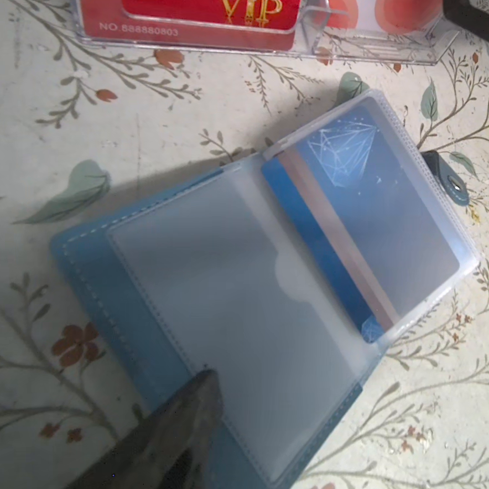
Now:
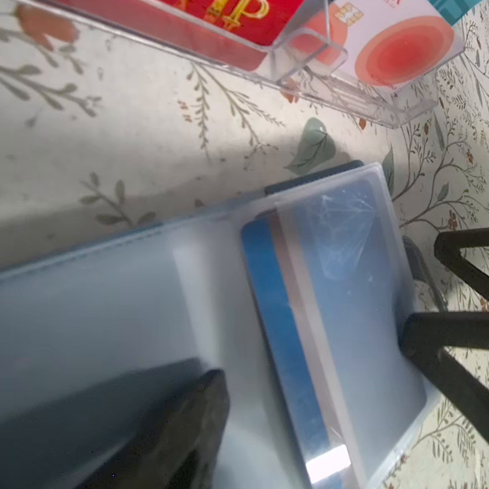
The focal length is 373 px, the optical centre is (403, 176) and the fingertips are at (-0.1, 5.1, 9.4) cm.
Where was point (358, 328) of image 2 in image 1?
[375, 216]
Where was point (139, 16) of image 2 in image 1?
[210, 36]
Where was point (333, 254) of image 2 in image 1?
[339, 169]
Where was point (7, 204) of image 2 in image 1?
[168, 148]
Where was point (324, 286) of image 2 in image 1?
[334, 192]
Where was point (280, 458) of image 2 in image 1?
[331, 304]
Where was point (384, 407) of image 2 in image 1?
[416, 271]
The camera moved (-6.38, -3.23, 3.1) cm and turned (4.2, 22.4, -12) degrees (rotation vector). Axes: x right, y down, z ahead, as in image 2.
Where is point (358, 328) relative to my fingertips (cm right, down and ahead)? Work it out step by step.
Same point in image 1: (375, 216)
Lens distortion: small
Without the rotation = (375, 216) rotated by (-4.2, -22.4, 12) degrees = (203, 226)
Shift in x = 203 - 358 = -155 px
Pixels from centre = 203 - 403 = -200 px
Depth = (focal length * move right - pixels from centre * move ahead) / shift = (373 * (-6.38) - (-200) * 3.1) / (-155) = (-2379.74 - (-620)) / (-155) = -1759.74 / (-155) = 11.4 cm
Right of the camera ~ -1.4 cm
Down from the camera ~ 4.3 cm
From the fingertips = (right, down, depth) - fingertips = (-1.4, 4.3, 11.4) - (-0.1, 5.1, 9.4) = (-1.3, -0.8, 2.0) cm
Between the fingers? no
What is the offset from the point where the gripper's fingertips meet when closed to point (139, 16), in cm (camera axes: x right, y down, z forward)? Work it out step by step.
Same point in image 1: (210, 36)
Lens distortion: small
Without the rotation = (210, 36) rotated by (-4.2, -22.4, 12) degrees = (25, -40)
Shift in x = 25 - 139 = -114 px
Pixels from centre = 25 - 403 = -378 px
Depth = (focal length * move right - pixels from centre * move ahead) / shift = (373 * (-6.38) - (-378) * 3.1) / (-114) = (-2379.74 - (-1171.8)) / (-114) = -1207.94 / (-114) = 10.6 cm
Right of the camera ~ -7.5 cm
Down from the camera ~ -4.3 cm
From the fingertips = (right, down, depth) - fingertips = (-7.5, -4.3, 10.6) - (-0.1, 5.1, 9.4) = (-7.4, -9.4, 1.2) cm
Between the fingers? no
